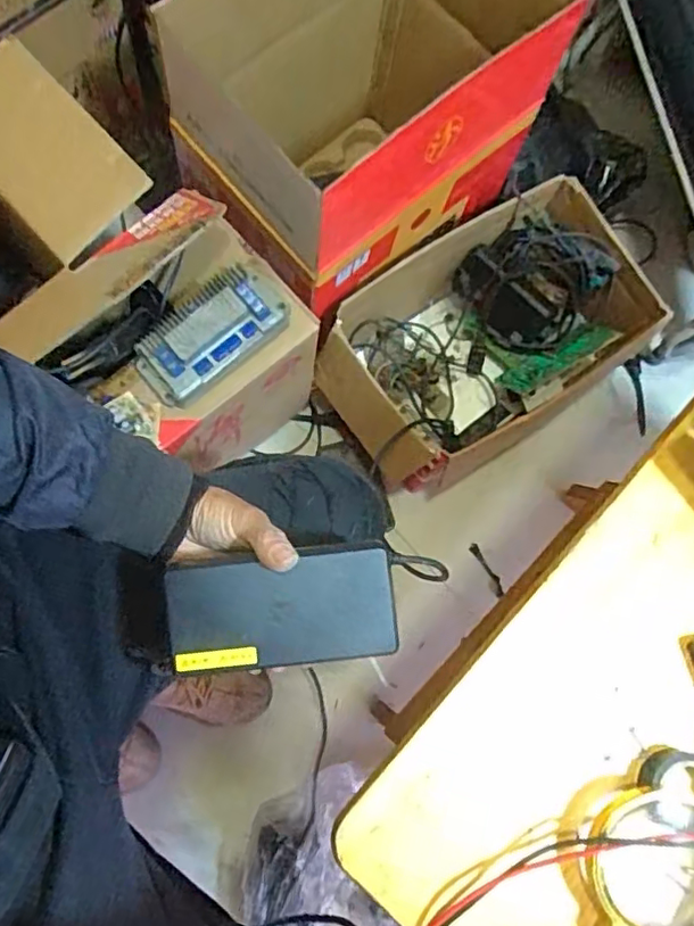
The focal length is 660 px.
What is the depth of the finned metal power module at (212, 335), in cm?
74.0
